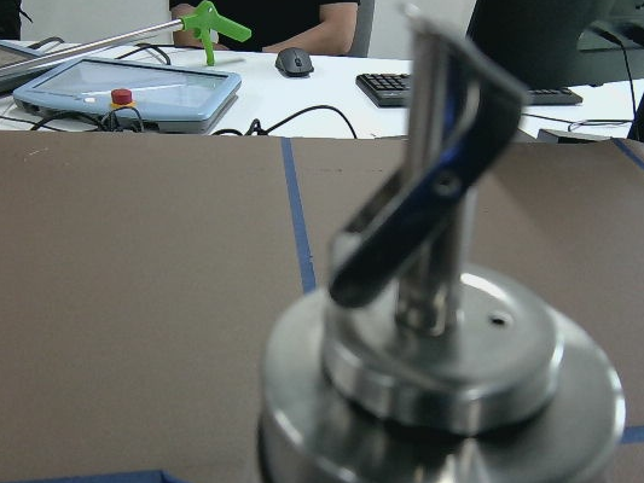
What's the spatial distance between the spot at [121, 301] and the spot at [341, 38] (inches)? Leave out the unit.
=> 45.7
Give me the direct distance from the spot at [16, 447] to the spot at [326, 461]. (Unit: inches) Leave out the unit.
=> 8.4
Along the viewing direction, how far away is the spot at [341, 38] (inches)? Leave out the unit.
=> 54.4
